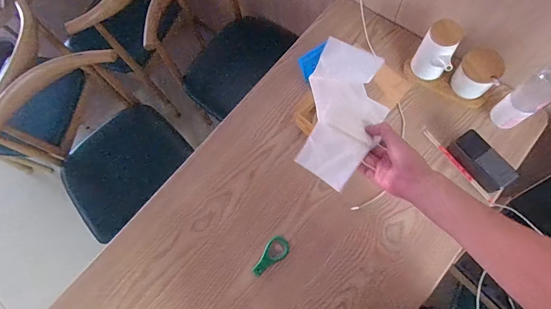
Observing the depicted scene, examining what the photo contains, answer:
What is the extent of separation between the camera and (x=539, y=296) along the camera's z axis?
365mm

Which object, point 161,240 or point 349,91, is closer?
point 349,91

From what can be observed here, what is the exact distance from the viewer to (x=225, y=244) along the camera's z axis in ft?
2.286

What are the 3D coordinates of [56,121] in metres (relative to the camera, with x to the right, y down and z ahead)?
(-0.653, -0.100, 1.011)

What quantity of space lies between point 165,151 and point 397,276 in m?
0.784

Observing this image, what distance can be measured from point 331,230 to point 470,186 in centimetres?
30.3

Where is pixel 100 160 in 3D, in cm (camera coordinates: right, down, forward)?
(-52.8, 1.9, 102.5)

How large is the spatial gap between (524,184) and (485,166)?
0.633ft

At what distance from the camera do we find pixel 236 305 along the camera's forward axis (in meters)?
0.654

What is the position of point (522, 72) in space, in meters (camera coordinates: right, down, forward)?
(0.514, -0.170, 0.702)

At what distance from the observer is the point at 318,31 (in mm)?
792

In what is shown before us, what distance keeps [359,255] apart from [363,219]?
7.3 centimetres

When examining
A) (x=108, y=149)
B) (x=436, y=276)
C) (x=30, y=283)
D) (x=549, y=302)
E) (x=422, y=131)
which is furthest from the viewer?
(x=30, y=283)

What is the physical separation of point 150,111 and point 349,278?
78.1 centimetres

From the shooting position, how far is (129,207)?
3.465 feet

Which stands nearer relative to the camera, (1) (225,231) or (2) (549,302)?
(2) (549,302)

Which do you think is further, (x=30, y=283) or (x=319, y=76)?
(x=30, y=283)

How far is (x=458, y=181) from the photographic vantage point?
712 mm

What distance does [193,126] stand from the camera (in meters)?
1.357

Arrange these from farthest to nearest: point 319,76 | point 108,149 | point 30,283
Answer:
point 30,283 > point 108,149 > point 319,76

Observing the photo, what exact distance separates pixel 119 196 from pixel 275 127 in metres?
0.597

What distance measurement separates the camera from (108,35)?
96.6cm

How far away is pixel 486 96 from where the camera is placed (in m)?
0.735
